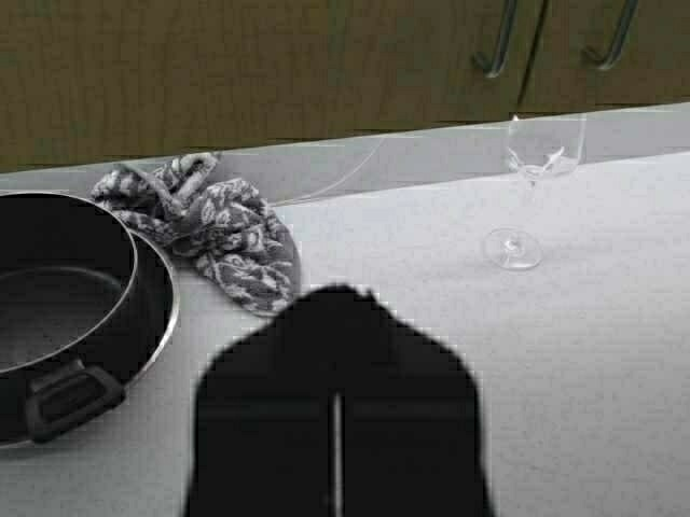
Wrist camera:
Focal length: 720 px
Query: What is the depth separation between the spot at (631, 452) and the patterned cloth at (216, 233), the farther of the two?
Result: Looks like 4.5 in.
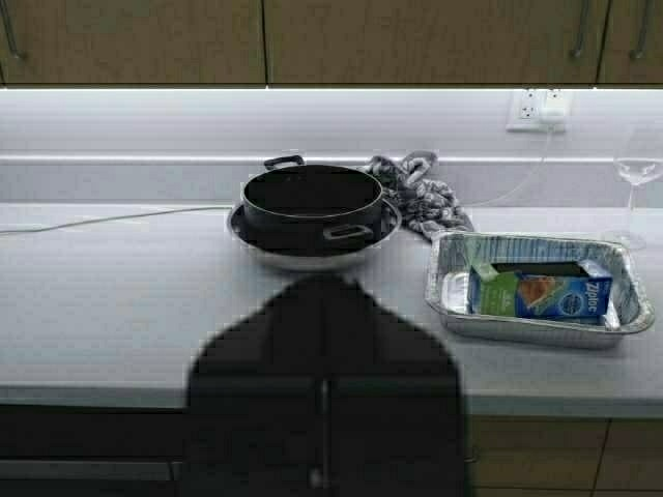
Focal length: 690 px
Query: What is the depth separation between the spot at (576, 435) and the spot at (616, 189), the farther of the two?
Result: Looks like 16.7 in.
